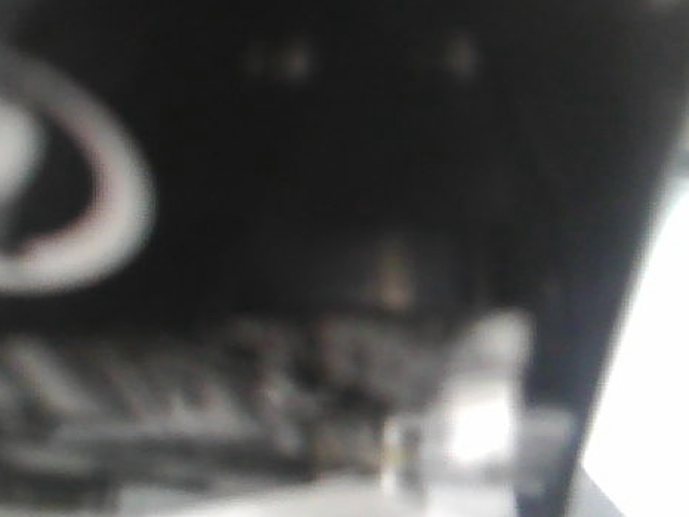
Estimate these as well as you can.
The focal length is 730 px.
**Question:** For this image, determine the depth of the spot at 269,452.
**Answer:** 0.055 m

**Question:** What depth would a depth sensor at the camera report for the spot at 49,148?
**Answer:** 0.045 m

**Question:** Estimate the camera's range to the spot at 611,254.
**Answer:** 0.051 m

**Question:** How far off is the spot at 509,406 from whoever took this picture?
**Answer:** 0.055 m

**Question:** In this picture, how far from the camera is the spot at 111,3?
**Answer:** 0.041 m

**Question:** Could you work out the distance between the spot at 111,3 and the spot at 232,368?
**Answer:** 0.025 m

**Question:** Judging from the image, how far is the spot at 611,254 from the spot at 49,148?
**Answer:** 0.038 m

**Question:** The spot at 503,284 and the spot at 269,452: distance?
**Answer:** 0.021 m

